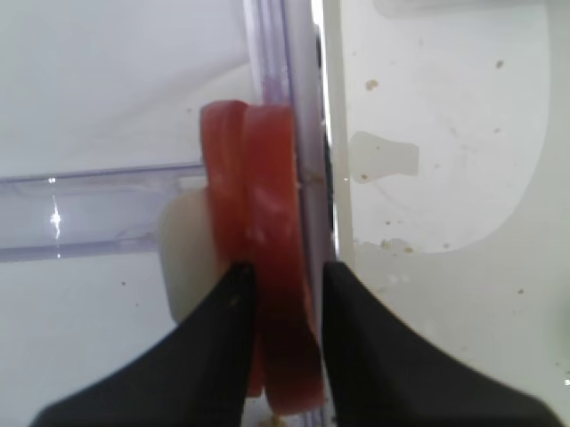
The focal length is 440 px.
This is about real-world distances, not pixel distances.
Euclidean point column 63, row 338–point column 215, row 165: 139 mm
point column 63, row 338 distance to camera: 194 mm
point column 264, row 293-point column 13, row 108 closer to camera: point column 264, row 293
